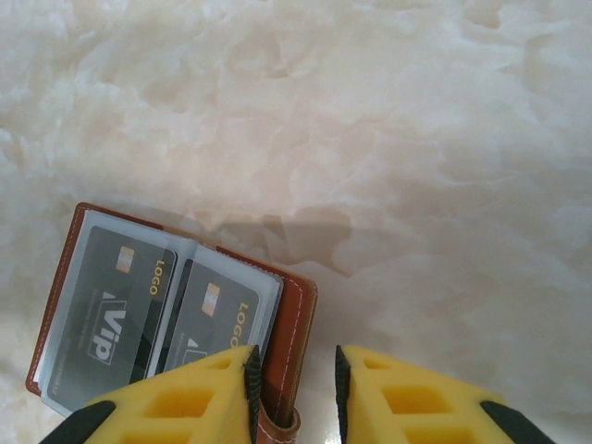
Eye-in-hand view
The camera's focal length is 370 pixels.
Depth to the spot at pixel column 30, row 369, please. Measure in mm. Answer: around 186 mm
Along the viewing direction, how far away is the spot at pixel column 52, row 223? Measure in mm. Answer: around 209 mm
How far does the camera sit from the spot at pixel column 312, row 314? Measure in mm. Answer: around 113 mm
